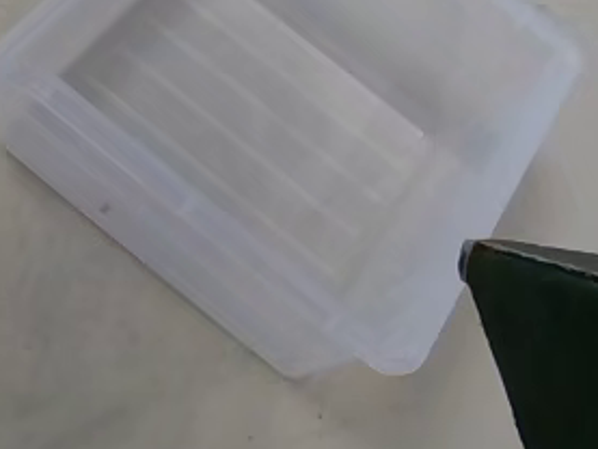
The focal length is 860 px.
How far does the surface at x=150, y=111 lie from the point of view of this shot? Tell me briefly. 203 millimeters from the camera.
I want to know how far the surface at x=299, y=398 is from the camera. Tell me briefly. I'd estimate 193 millimeters.
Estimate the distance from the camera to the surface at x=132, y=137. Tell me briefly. It's 197 millimeters away.
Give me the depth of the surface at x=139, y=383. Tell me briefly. It's about 180 millimeters away.
